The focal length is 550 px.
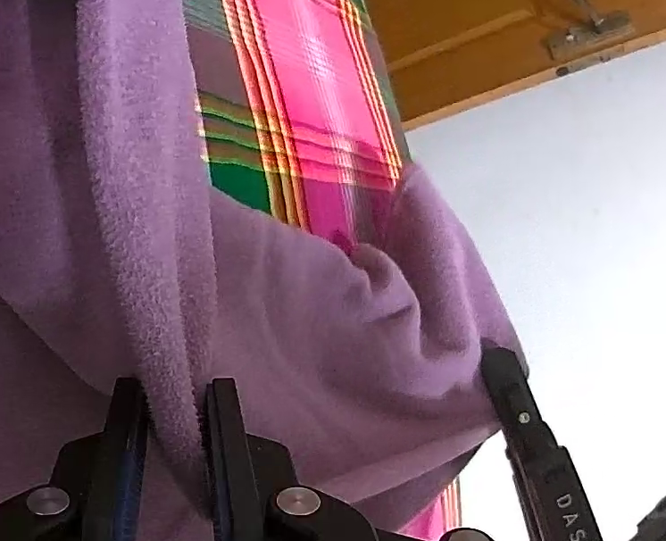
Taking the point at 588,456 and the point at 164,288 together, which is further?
the point at 588,456

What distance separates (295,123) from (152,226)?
180mm

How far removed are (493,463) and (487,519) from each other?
5.58 inches

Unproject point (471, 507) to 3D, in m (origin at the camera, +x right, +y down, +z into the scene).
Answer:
(0.371, 0.572, 1.252)

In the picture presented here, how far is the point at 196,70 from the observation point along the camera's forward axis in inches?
8.42

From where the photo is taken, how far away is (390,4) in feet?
3.86

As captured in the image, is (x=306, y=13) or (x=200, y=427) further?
(x=306, y=13)

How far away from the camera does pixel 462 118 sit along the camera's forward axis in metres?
1.30

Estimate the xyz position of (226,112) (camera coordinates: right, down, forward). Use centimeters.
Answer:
(-4.4, -6.8, 22.5)

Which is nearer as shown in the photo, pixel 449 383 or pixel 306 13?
pixel 449 383

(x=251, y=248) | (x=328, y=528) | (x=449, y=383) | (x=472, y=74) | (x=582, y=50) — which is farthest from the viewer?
(x=472, y=74)

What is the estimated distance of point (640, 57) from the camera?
106.4cm

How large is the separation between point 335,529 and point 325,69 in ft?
0.97

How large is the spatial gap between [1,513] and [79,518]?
0.48 inches

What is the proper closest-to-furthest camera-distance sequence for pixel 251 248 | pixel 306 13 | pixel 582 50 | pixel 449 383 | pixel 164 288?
pixel 164 288
pixel 251 248
pixel 449 383
pixel 306 13
pixel 582 50

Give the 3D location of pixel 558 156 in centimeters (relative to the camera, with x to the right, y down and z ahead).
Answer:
(53.3, -24.8, 118.3)

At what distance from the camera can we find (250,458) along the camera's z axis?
9.3 centimetres

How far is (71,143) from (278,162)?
137mm

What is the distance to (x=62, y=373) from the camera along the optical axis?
5.22 inches

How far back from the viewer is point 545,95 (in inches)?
46.89

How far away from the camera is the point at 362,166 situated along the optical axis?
333 millimetres

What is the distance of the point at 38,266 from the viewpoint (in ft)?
0.40
